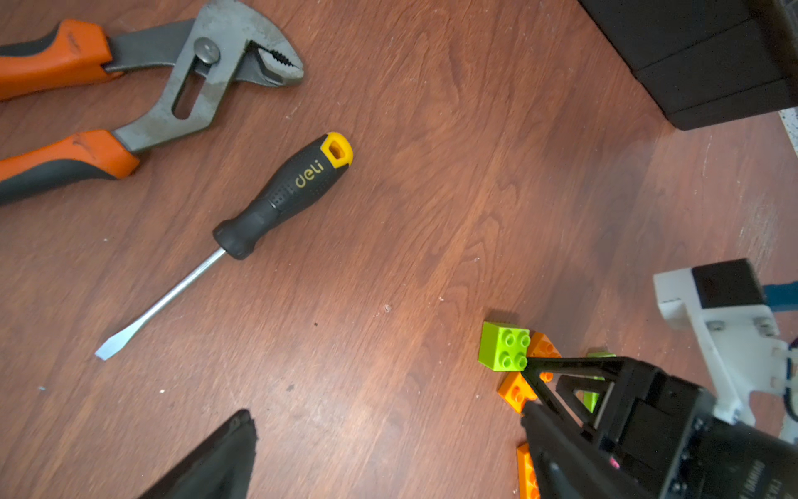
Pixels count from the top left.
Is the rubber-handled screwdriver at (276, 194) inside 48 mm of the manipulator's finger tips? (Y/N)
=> N
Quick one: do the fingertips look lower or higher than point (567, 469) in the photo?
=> higher
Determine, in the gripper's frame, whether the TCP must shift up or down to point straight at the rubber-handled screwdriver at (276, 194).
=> up
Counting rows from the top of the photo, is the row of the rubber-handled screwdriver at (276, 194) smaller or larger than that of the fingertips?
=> smaller
